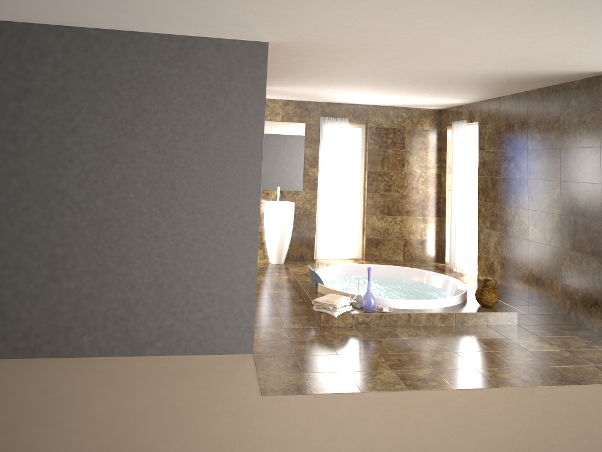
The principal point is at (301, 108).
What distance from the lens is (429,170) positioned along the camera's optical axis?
8.41m

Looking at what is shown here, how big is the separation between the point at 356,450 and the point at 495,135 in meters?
4.99

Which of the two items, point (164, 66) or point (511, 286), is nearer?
point (164, 66)

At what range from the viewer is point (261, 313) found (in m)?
5.04

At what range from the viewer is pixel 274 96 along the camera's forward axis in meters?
7.82

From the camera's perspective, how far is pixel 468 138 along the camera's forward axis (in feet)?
27.0

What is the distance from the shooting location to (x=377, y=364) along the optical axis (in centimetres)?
390

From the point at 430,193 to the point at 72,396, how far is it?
20.7ft

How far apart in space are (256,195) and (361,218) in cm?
448

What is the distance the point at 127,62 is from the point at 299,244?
4811mm

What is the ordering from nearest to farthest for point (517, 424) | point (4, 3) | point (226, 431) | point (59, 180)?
point (226, 431), point (517, 424), point (4, 3), point (59, 180)

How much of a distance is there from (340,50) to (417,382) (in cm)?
264

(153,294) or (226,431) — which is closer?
(226,431)

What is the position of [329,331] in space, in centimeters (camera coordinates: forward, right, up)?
(460, 26, -201)

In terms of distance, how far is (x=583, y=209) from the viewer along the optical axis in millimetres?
5167

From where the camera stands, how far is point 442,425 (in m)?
3.01

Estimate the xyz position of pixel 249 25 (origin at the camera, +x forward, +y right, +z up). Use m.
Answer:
(3.74, -0.38, 0.62)

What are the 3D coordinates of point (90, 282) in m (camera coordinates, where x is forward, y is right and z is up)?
(3.84, -1.59, -1.31)

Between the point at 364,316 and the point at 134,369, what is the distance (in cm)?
214

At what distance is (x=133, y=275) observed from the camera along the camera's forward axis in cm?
390

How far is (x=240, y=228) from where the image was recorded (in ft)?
13.4

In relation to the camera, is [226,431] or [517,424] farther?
[517,424]

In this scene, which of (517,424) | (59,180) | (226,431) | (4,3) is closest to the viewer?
(226,431)
